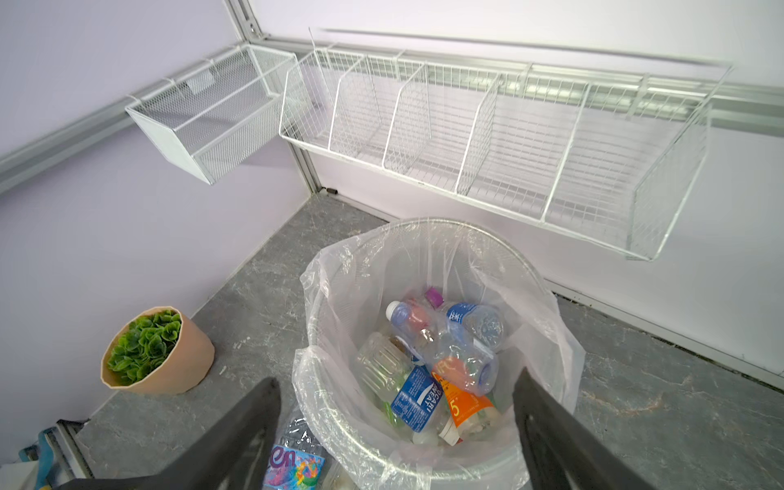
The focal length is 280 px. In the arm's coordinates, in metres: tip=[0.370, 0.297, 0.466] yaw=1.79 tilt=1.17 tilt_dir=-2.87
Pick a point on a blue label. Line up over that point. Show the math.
Blue label: at (417, 399)
Going straight down, the gripper lands at: (419, 448)
Gap right in the picture ≈ -0.002 m
Gap up in the picture ≈ 0.054 m
Picture right, in the arm's axes = (cos(yaw), sin(yaw)) = (cos(1.79), sin(1.79)) = (-0.217, 0.976)
Picture up, in the arm's axes = (-sin(yaw), cos(yaw)) = (-0.976, -0.217)
Move = gap right * picture right + gap up * picture up = -0.002 * (-0.217, 0.976) + 0.054 * (-0.976, -0.217) = (-0.052, -0.014) m
Goal = tip + move = (0.370, 0.297) + (-0.052, -0.014) = (0.318, 0.283) m
Distance to move = sqrt((-0.052)^2 + (-0.014)^2) = 0.054 m
Lined up to begin with (within 0.02 m)? 0.054 >= 0.02, so no
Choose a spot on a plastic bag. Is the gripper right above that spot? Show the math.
Plastic bag: at (382, 266)
Going straight down, the gripper lands at: (419, 448)
Gap right in the picture ≈ -0.042 m
Gap up in the picture ≈ 0.200 m
Picture right, in the arm's axes = (cos(yaw), sin(yaw)) = (cos(1.79), sin(1.79)) = (-0.217, 0.976)
Picture up, in the arm's axes = (-sin(yaw), cos(yaw)) = (-0.976, -0.217)
Move = gap right * picture right + gap up * picture up = -0.042 * (-0.217, 0.976) + 0.200 * (-0.976, -0.217) = (-0.186, -0.084) m
Goal = tip + move = (0.370, 0.297) + (-0.186, -0.084) = (0.184, 0.213) m
Distance to move = sqrt((-0.186)^2 + (-0.084)^2) = 0.204 m
Lined up (within 0.02 m)? 0.204 >= 0.02, so no
